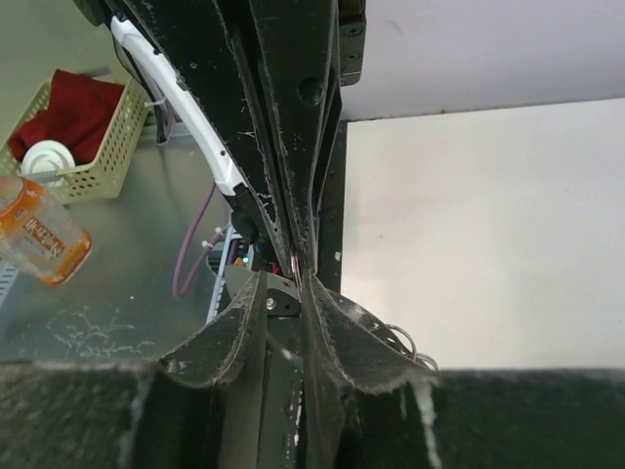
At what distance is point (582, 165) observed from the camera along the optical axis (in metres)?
0.57

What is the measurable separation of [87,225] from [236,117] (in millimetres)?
626

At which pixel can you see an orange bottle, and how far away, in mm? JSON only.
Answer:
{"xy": [26, 229], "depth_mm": 507}

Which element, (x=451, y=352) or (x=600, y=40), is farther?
(x=600, y=40)

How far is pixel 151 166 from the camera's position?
28.14 inches

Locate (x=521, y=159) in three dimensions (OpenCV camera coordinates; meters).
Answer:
(0.288, -0.103, 0.595)

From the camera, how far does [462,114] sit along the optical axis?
0.67 meters

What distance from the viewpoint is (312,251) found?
166 millimetres

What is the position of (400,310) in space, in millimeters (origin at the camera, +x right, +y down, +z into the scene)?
(102, 88, 495)

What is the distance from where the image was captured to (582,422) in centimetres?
3.2

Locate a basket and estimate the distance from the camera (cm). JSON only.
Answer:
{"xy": [75, 127], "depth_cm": 73.0}

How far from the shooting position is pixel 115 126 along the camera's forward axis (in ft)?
2.25

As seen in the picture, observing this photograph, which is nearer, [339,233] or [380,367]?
[380,367]

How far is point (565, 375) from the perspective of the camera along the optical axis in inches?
1.35

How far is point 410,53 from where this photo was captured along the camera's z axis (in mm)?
658

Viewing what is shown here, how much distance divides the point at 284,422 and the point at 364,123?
0.47 meters

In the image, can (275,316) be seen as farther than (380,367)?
Yes

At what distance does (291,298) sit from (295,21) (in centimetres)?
43.1

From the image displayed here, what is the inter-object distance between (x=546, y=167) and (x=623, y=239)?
0.430 feet
